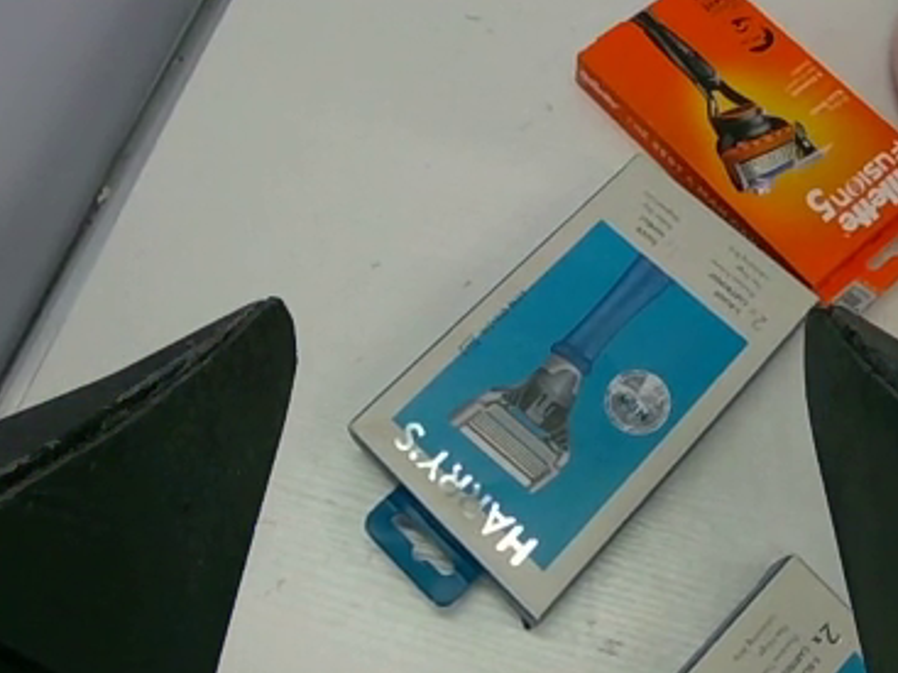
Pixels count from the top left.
If this photo were rotated 180 degrees, which side would the orange pack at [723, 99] be on, left or right?
left
From the camera's own point of view, is the orange pack toward its right or left?
right
